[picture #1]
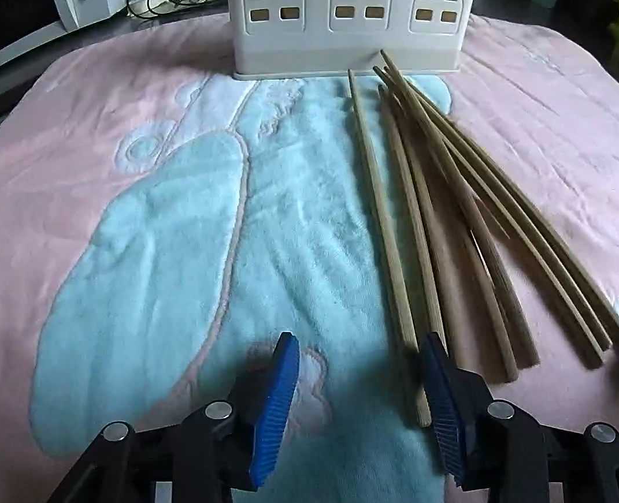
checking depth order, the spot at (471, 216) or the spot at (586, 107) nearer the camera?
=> the spot at (471, 216)
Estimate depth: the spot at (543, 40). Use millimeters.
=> 353 mm
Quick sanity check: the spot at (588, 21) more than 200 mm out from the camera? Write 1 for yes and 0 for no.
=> 1
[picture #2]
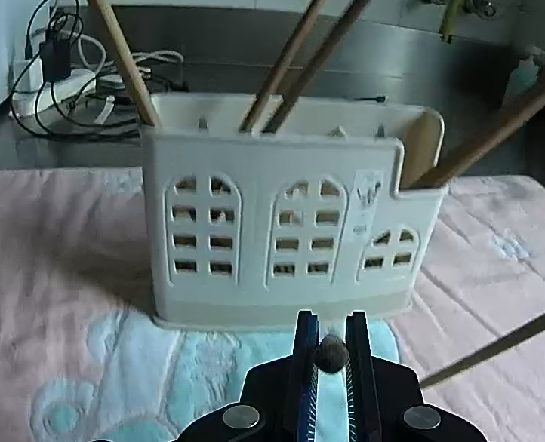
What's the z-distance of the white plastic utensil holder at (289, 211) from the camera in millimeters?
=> 271 mm
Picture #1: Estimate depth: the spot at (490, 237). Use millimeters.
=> 146 mm
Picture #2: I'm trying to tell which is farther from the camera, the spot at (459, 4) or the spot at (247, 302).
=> the spot at (459, 4)
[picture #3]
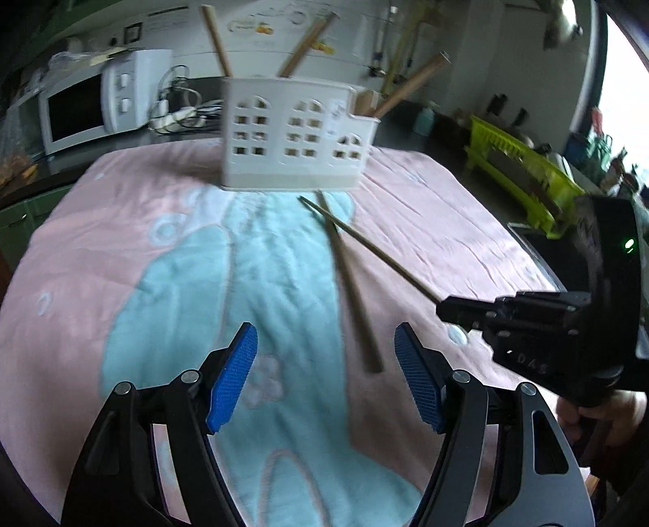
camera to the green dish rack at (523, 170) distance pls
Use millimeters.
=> 492 mm
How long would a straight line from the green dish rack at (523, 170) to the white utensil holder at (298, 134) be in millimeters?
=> 622 mm
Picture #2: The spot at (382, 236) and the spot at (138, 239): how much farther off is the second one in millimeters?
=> 95 mm
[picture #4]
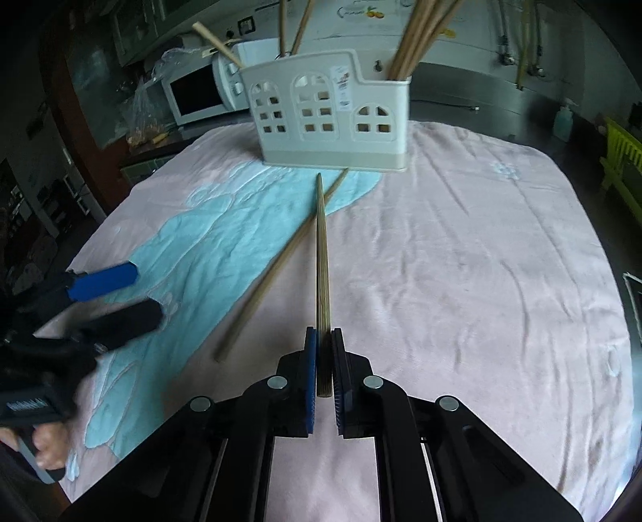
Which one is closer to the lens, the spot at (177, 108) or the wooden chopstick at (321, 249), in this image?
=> the wooden chopstick at (321, 249)
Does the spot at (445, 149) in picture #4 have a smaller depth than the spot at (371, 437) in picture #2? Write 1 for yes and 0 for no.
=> 0
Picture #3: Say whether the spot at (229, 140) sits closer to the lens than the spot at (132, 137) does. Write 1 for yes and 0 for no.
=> 1
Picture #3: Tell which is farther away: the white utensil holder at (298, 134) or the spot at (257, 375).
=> the white utensil holder at (298, 134)
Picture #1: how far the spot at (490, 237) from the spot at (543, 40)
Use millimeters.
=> 429 mm
